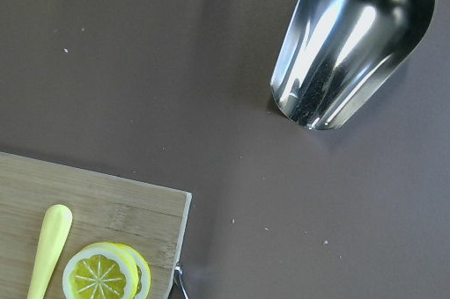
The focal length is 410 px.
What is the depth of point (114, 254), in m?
0.324
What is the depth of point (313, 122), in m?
0.333
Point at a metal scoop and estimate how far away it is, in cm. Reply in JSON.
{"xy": [355, 26], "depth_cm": 31.7}
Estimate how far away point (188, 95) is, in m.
0.348
